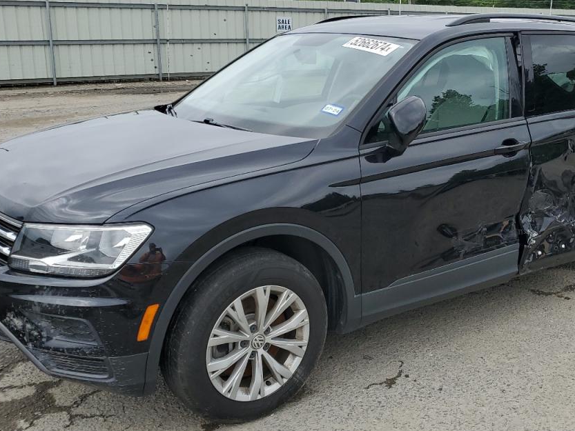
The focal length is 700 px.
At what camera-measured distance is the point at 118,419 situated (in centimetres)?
314

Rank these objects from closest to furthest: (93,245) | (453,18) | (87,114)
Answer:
1. (93,245)
2. (453,18)
3. (87,114)

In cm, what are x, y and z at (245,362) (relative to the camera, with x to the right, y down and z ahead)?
(-18, 63, 300)

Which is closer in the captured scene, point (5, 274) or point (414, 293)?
point (5, 274)

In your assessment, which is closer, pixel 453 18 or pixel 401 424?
pixel 401 424

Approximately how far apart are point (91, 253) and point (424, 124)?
172 centimetres

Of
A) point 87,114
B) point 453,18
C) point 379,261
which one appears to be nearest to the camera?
point 379,261

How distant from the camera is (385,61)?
11.8 ft

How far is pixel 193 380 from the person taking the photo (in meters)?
2.86

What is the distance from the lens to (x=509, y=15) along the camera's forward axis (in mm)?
4306

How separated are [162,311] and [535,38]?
2.74 metres

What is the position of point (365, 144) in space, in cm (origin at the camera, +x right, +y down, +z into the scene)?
(37, -34, 330)

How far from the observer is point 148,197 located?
2.78 metres

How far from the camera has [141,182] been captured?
286 centimetres

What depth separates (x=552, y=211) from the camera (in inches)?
161

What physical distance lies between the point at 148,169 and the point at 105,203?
292 millimetres

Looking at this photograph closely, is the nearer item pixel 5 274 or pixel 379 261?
pixel 5 274

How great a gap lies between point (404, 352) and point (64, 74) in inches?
745

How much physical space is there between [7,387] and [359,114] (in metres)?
2.12

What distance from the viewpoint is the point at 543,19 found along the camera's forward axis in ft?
14.4

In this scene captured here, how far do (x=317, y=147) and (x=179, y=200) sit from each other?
2.43 feet

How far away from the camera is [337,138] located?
10.7 ft

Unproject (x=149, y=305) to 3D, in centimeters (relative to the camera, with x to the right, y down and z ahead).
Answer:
(-53, 35, 272)
